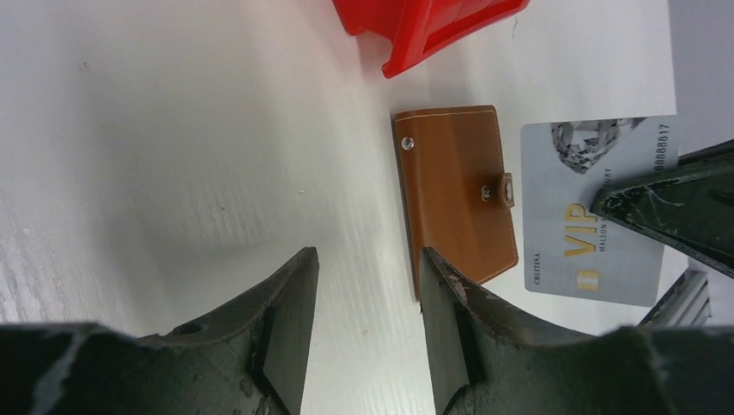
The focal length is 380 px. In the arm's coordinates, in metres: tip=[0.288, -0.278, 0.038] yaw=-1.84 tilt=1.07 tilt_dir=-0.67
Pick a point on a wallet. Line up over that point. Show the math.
Wallet: pixel (454, 179)
Spot straight below the gripper: (329, 251)
Error right in the image ≈ 0.072 m
Error up in the image ≈ 0.039 m
Image right, in the arm's axes = (cos(yaw), sin(yaw)) = (cos(-1.84), sin(-1.84)) = (-0.266, -0.964)
Image up, in the arm's axes = (-sin(yaw), cos(yaw)) = (0.964, -0.266)
Move = error right × image right + error up × image up = 0.072 × (-0.266, -0.964) + 0.039 × (0.964, -0.266) = (0.018, -0.080) m
New position = tip + move = (0.288, -0.278) + (0.018, -0.080) = (0.306, -0.358) m
Distance to move = √(0.018² + (-0.080)²) = 0.082 m
Lined up before moving (within 0.02 m)? 0.082 ≥ 0.02, so no
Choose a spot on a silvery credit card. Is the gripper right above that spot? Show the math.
Silvery credit card: pixel (592, 261)
Spot straight below the gripper: (329, 251)
Error right in the image ≈ 0.088 m
Error up in the image ≈ -0.005 m
Image right, in the arm's axes = (cos(yaw), sin(yaw)) = (cos(-1.84), sin(-1.84)) = (-0.266, -0.964)
Image up, in the arm's axes = (-sin(yaw), cos(yaw)) = (0.964, -0.266)
Move = error right × image right + error up × image up = 0.088 × (-0.266, -0.964) + (-0.005) × (0.964, -0.266) = (-0.028, -0.084) m
New position = tip + move = (0.288, -0.278) + (-0.028, -0.084) = (0.260, -0.362) m
Distance to move = √((-0.028)² + (-0.084)²) = 0.089 m
Lined up (within 0.02 m)? 0.089 ≥ 0.02, so no
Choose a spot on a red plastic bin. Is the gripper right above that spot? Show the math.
Red plastic bin: pixel (421, 25)
Spot straight below the gripper: (329, 251)
Error right in the image ≈ 0.012 m
Error up in the image ≈ 0.089 m
Image right, in the arm's axes = (cos(yaw), sin(yaw)) = (cos(-1.84), sin(-1.84)) = (-0.266, -0.964)
Image up, in the arm's axes = (-sin(yaw), cos(yaw)) = (0.964, -0.266)
Move = error right × image right + error up × image up = 0.012 × (-0.266, -0.964) + 0.089 × (0.964, -0.266) = (0.083, -0.035) m
New position = tip + move = (0.288, -0.278) + (0.083, -0.035) = (0.371, -0.313) m
Distance to move = √(0.083² + (-0.035)²) = 0.090 m
Lined up (within 0.02 m)? 0.090 ≥ 0.02, so no
